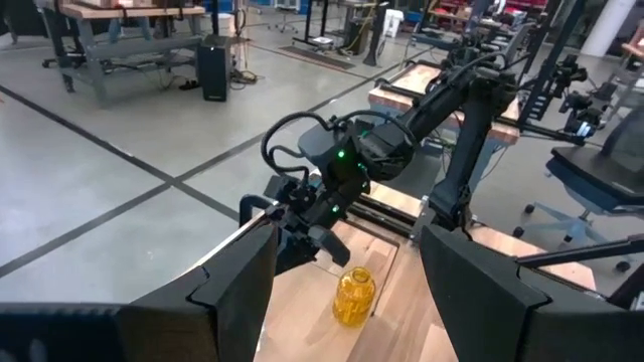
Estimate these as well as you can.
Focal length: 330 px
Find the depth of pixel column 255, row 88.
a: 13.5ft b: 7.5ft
a
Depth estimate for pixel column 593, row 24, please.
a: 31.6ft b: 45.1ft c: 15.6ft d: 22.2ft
c
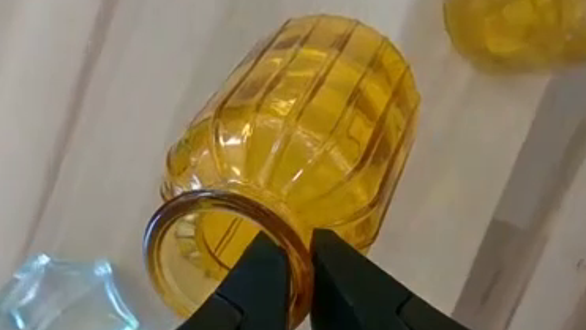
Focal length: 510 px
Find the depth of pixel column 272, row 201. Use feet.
0.4ft
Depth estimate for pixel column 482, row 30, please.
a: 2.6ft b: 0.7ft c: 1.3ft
b
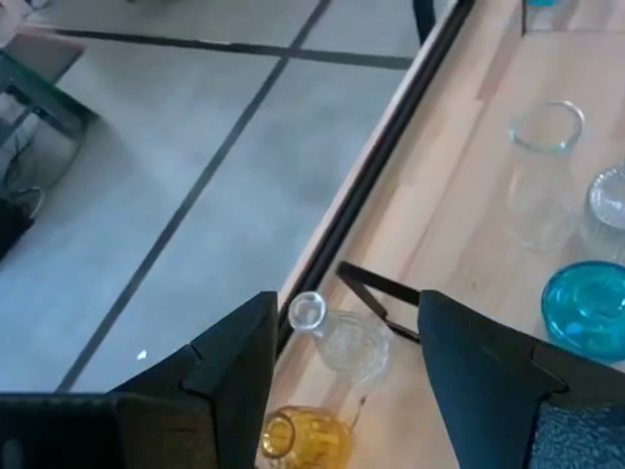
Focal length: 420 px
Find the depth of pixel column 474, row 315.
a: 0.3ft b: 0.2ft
a
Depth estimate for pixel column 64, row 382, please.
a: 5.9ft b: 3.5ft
a
